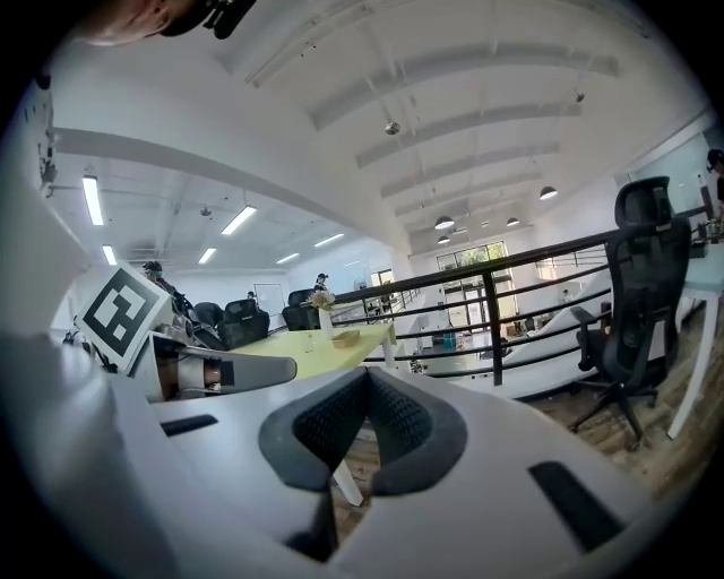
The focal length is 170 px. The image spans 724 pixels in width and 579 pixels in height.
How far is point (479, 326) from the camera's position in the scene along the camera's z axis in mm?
1023

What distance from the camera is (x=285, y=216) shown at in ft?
14.394

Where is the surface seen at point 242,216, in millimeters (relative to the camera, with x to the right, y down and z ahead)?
(-2311, -1282, 2659)

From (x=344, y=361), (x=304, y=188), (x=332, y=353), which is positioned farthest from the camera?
(x=304, y=188)

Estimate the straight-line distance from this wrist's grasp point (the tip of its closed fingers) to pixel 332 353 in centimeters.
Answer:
73.4

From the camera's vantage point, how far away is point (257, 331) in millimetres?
1428

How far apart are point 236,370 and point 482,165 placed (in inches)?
215.19

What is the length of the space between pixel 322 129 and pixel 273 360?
3388 millimetres

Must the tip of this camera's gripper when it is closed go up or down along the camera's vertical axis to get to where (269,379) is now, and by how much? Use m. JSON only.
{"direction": "down", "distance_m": 0.027}

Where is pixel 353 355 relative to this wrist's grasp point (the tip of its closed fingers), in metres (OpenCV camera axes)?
(-0.048, 0.252, 0.596)

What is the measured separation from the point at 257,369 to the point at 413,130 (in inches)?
157.79

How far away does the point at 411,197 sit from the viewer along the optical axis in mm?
4857

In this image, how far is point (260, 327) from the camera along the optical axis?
1472mm

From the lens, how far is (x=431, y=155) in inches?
128.43

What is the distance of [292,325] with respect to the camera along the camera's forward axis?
1754 millimetres

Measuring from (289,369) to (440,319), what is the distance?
7.657 metres

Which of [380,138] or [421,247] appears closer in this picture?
[380,138]

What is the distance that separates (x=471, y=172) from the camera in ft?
12.427

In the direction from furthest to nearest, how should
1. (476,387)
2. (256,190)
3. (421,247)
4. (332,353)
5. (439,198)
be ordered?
(421,247), (439,198), (256,190), (476,387), (332,353)

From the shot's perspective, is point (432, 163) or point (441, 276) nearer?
point (441, 276)

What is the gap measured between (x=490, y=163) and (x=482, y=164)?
219 mm

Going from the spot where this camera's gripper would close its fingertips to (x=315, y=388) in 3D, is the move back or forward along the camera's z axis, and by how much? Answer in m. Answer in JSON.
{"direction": "back", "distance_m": 0.029}

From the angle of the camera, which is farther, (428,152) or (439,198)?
(439,198)

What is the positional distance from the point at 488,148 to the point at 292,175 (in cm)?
447.2

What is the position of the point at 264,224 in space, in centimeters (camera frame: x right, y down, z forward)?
(-300.4, -178.4, 443.4)

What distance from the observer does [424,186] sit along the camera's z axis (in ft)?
14.156

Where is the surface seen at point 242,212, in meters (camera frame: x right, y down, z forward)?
(-2.217, -1.311, 2.534)
